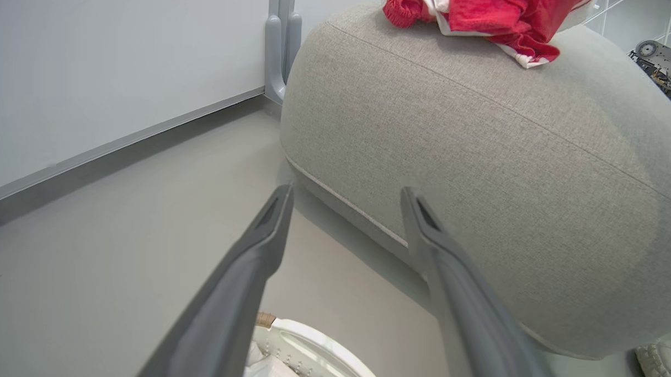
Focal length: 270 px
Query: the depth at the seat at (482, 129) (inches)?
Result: 10.3 inches
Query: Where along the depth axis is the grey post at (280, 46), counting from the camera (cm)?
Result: 60.5 centimetres
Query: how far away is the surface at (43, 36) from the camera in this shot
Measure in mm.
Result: 299 millimetres
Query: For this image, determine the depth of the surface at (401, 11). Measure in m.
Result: 0.282 metres
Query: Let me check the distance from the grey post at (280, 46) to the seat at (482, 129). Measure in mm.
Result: 511 millimetres
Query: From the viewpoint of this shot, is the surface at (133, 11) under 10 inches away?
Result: nope
